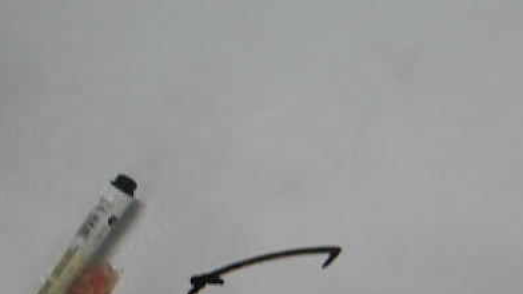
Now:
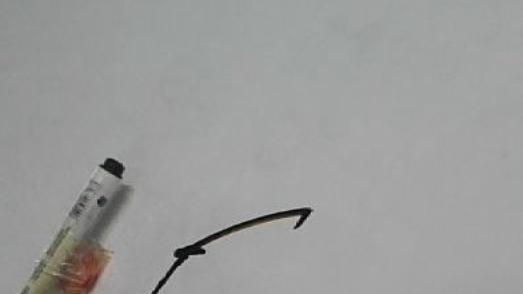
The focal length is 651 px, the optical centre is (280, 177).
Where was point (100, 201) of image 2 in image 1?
[111, 220]
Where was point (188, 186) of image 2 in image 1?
[205, 208]
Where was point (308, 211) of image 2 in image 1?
[337, 250]
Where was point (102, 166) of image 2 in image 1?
[112, 183]
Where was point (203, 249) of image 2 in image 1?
[221, 279]
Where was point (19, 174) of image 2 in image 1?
[20, 175]
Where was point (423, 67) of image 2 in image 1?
[465, 105]
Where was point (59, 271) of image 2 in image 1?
[66, 293]
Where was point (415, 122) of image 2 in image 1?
[454, 164]
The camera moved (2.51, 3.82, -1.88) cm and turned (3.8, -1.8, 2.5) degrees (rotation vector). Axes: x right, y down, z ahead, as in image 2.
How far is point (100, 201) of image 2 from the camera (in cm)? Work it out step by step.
Same point in image 1: (111, 220)
Lens distortion: small
Corrected for the turn = (111, 220) rotated by (-3.8, 1.8, -2.5) degrees = (135, 270)
Shift in y = 270 - 201 = 69 px
Pixels from centre = 270 - 177 = 93 px
Depth = (focal length * move down - pixels from centre * move ahead) / shift = (651 * 3.82 - 93 * (-1.88)) / 69 = (2486.82 - (-174.84)) / 69 = 2661.66 / 69 = 38.6 cm
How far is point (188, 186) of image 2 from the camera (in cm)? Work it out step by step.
Same point in image 1: (205, 208)
Lens distortion: small
Corrected for the turn = (205, 208) rotated by (-3.8, 1.8, -2.5) degrees = (228, 254)
Shift in y = 254 - 186 = 68 px
Pixels from centre = 254 - 177 = 77 px
Depth = (focal length * move down - pixels from centre * move ahead) / shift = (651 * 3.82 - 77 * (-1.88)) / 68 = (2486.82 - (-144.76)) / 68 = 2631.58 / 68 = 38.7 cm
